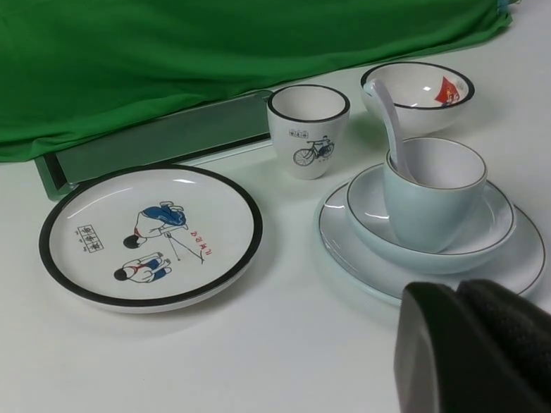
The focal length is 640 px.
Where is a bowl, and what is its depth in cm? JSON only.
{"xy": [430, 91], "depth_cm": 69.8}
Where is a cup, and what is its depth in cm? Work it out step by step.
Pixel: (308, 108)
Edge pixels: (308, 84), (308, 179)
Apparent span = 179 - 84 = 95 px
Physical span ≈ 9.3 cm
Distance = focal length * physical span / apparent span = 640 * 9.3 / 95 = 62.7 cm
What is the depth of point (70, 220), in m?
0.570
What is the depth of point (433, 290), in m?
0.110
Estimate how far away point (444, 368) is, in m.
0.090
